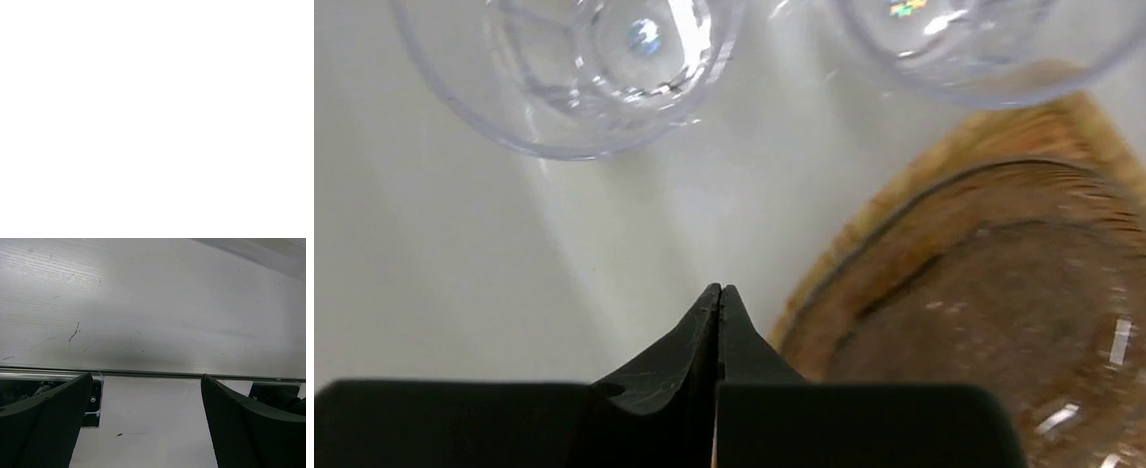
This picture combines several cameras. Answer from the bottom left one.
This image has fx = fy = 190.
For alignment with the arm base plates located at (x=95, y=396), the direction of travel is left.
Relative to the camera, the arm base plates located at (x=95, y=396) sits at a depth of 39 cm.
